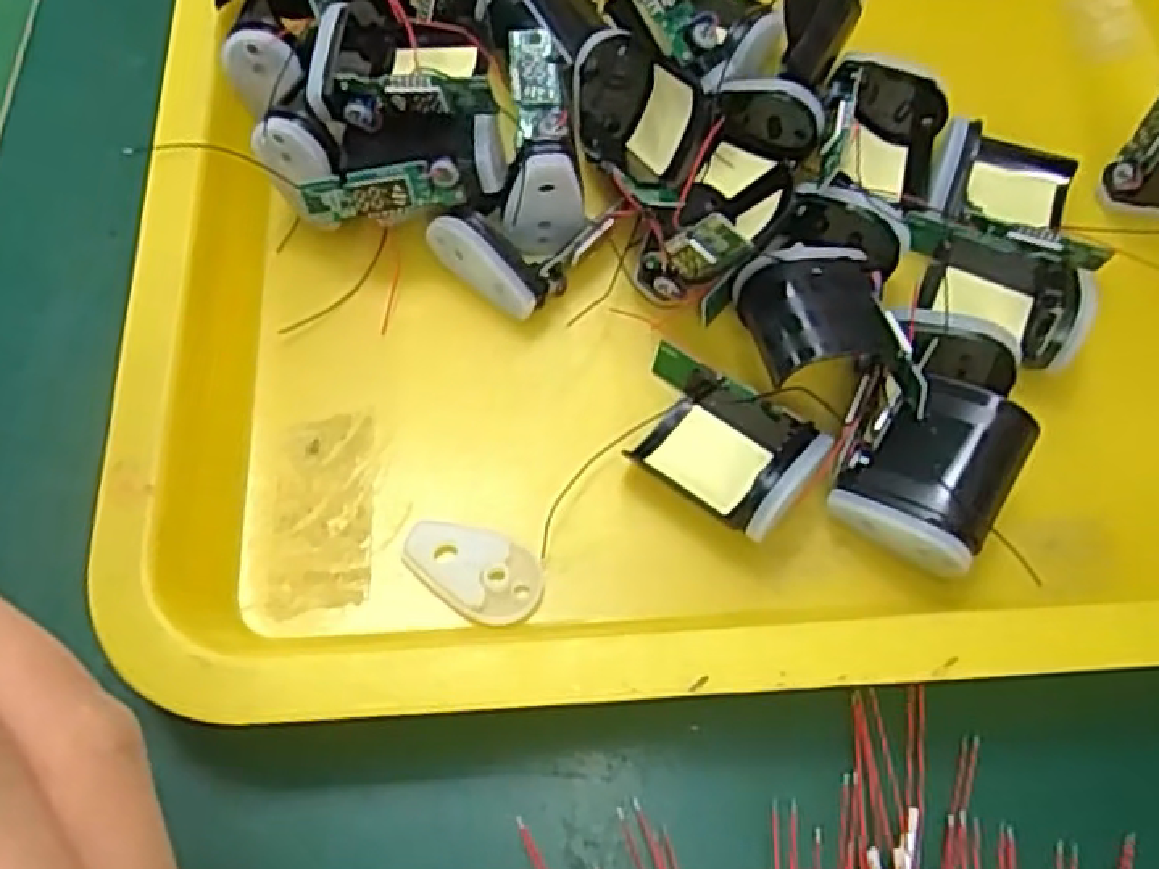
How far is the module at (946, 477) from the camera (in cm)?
25.3
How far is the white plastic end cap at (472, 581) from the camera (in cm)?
25.1
